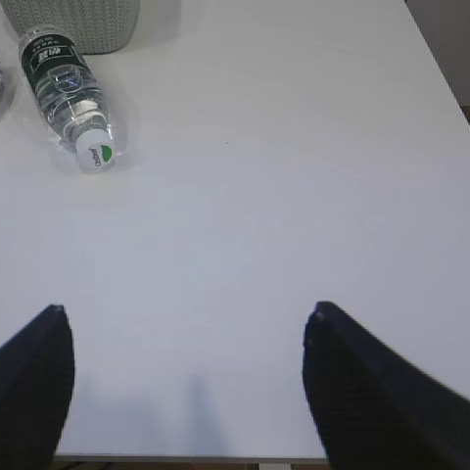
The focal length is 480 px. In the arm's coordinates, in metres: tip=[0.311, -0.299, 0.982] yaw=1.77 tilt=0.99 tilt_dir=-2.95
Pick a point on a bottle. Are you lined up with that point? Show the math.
Bottle: at (69, 95)
Spot straight below the gripper: (177, 440)
Offset right in the picture ≈ -0.096 m
Offset up in the picture ≈ 0.279 m
Picture right, in the arm's axes = (cos(yaw), sin(yaw)) = (cos(1.77), sin(1.77)) = (-0.198, 0.980)
Picture up, in the arm's axes = (-sin(yaw), cos(yaw)) = (-0.980, -0.198)
Move = offset right × picture right + offset up × picture up = -0.096 × (-0.198, 0.980) + 0.279 × (-0.980, -0.198) = (-0.254, -0.149) m
Goal = tip + move = (0.311, -0.299) + (-0.254, -0.149) = (0.057, -0.448) m
Length of the move = √((-0.254)² + (-0.149)²) = 0.294 m
Lined up (within 0.02 m)? 0.294 ≥ 0.02, so no
